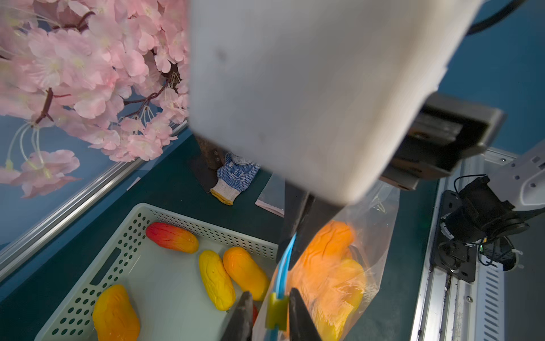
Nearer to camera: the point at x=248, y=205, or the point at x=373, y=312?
The point at x=373, y=312.
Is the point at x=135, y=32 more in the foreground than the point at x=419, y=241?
Yes.
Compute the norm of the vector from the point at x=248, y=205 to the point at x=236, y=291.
18 cm.
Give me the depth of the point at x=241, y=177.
51 cm.
